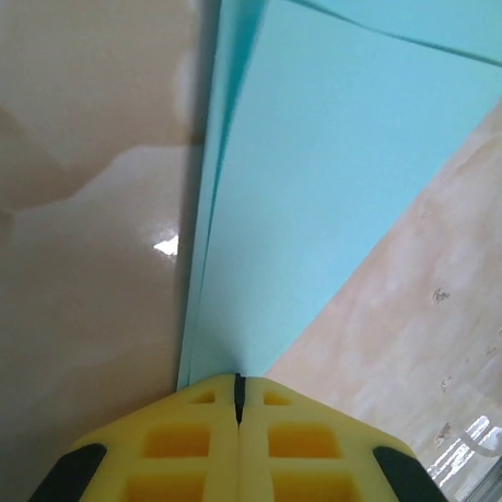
Tell me whether the paper at pixel [336, 116] sits left of the fingers. Answer yes or no.
Answer: no
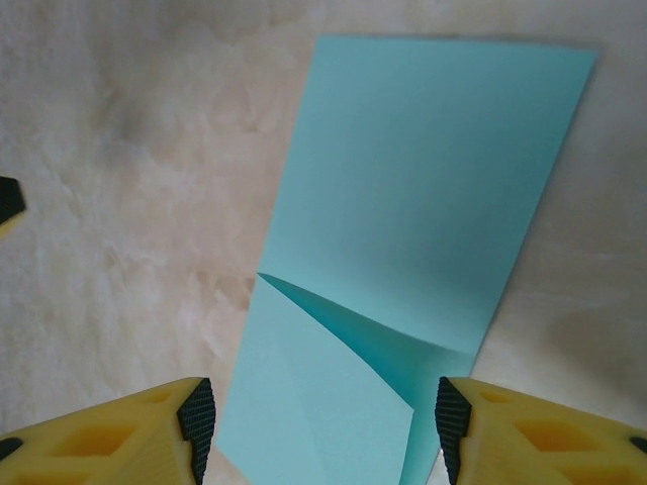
Tell me whether the paper at pixel [428, 140] sits left of the fingers. Answer yes or no.
Answer: no
